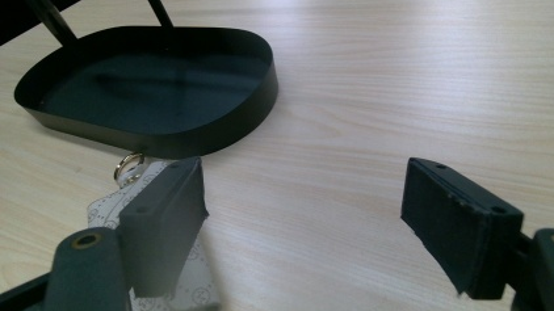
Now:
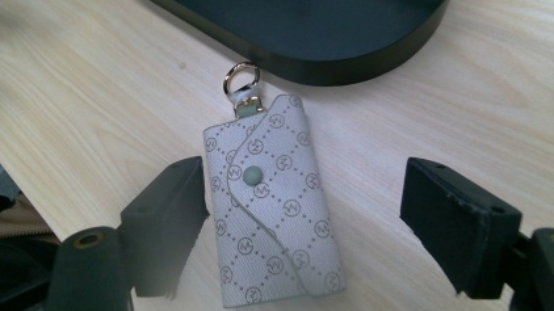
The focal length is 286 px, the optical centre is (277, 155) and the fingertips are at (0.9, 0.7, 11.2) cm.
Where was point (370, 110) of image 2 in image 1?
[235, 164]
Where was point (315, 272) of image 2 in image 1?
[183, 289]
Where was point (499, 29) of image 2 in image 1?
[312, 97]
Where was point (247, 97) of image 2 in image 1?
[132, 175]
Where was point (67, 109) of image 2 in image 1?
out of view
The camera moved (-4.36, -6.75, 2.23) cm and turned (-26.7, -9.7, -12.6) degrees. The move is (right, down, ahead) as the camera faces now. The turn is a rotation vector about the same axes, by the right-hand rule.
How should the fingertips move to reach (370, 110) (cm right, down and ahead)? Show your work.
In image 1: (235, 164)
Lens distortion: small
Without the rotation = (235, 164) rotated by (26.7, 9.7, 12.6) degrees = (297, 19)
Disparity in y = 19 - 110 = -91 px
Pixels from centre = 19 - 155 = -136 px
Depth = (focal length * move down - pixels from centre * move ahead) / disparity = (286 * (-6.75) - (-136) * 2.23) / (-91) = (-1930.5 - (-303.28)) / (-91) = -1627.22 / (-91) = 17.9 cm
Right of the camera = (x - centre x) * depth / focal length = (370 - 277) * 17.9 / 286 = 5.8 cm
Down from the camera = (y - centre y) * depth / focal length = (110 - 155) * 17.9 / 286 = -2.8 cm
Offset = (right, down, depth) - fingertips = (5.8, -2.8, 17.9) - (0.9, 0.7, 11.2) = (4.9, -3.5, 6.7) cm
Between the fingers? no
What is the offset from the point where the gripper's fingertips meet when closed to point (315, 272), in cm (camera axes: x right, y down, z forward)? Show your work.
In image 1: (183, 289)
Lens distortion: small
Without the rotation = (183, 289) rotated by (26.7, 9.7, 12.6) degrees = (230, 130)
Disparity in y = 130 - 272 = -142 px
Pixels from centre = 130 - 155 = -25 px
Depth = (focal length * move down - pixels from centre * move ahead) / disparity = (286 * (-6.75) - (-25) * 2.23) / (-142) = (-1930.5 - (-55.75)) / (-142) = -1874.75 / (-142) = 13.2 cm
Right of the camera = (x - centre x) * depth / focal length = (315 - 277) * 13.2 / 286 = 1.8 cm
Down from the camera = (y - centre y) * depth / focal length = (272 - 155) * 13.2 / 286 = 5.4 cm
Offset = (right, down, depth) - fingertips = (1.8, 5.4, 13.2) - (0.9, 0.7, 11.2) = (0.9, 4.7, 2.0) cm
Between the fingers? no
